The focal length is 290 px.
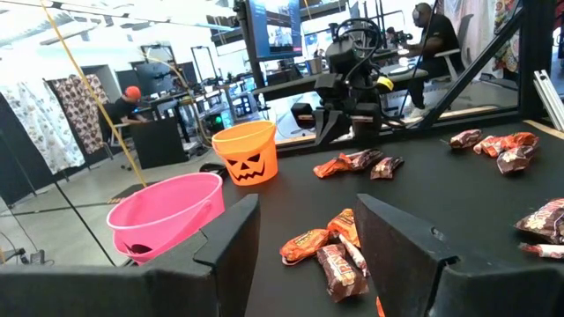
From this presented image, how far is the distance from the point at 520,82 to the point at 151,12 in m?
5.51

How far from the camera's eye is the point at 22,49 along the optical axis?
4276 millimetres

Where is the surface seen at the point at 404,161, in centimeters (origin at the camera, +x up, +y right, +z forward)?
(0.0, 23.8, 56.7)

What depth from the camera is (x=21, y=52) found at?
425.2 centimetres

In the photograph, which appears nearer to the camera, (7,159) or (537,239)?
(537,239)

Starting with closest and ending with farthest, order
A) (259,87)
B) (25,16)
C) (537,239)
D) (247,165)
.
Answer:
(537,239)
(247,165)
(259,87)
(25,16)

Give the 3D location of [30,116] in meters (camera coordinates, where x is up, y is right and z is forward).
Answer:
(0.649, -3.680, 4.086)

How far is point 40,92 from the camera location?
4200 millimetres

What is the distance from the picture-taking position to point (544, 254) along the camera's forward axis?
27.9 cm

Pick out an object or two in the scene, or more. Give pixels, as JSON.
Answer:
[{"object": "person", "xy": [126, 108]}]

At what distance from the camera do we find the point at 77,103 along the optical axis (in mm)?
4568

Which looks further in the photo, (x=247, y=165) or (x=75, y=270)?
(x=247, y=165)

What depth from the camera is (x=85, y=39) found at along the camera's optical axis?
4.58 meters

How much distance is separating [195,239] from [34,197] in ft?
18.57

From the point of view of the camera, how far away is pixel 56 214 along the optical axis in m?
3.60

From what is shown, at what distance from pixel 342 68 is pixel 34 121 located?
5.20 m

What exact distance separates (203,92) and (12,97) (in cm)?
258.7

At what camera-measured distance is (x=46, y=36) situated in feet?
14.24
